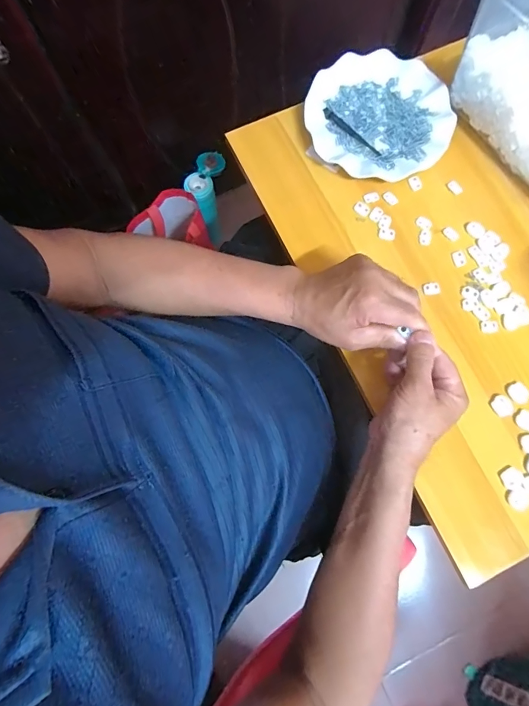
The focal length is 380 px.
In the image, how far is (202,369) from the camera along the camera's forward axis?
0.329m

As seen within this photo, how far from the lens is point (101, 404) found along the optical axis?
238 mm

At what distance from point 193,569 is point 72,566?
0.250 ft

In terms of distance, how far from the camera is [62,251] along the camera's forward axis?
1.105 ft

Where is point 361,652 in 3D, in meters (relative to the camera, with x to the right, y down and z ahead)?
(0.080, 0.247, 0.310)

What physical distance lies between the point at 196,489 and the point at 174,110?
0.745 m

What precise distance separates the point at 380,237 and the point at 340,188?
82mm

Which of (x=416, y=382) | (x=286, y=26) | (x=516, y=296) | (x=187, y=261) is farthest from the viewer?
(x=286, y=26)

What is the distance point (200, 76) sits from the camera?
0.684 m

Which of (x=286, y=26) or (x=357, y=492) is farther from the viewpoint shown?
(x=286, y=26)

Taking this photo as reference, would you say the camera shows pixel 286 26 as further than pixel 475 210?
Yes

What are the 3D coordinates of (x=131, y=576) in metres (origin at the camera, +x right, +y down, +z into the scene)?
(-0.072, 0.120, 0.202)

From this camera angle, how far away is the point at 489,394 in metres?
0.423

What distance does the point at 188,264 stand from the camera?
0.376 m

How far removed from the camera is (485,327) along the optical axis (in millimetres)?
437

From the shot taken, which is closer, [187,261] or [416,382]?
[416,382]

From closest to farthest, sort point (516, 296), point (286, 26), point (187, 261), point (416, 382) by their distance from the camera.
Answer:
1. point (416, 382)
2. point (187, 261)
3. point (516, 296)
4. point (286, 26)

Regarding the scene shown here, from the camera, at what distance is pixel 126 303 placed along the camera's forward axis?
39.7cm

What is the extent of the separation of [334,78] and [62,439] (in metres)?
0.532

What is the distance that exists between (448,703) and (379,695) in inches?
5.30

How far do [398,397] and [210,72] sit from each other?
2.238ft

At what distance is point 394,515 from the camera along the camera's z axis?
1.066ft

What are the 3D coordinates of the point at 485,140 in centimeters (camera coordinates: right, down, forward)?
(28.3, -27.3, 48.1)
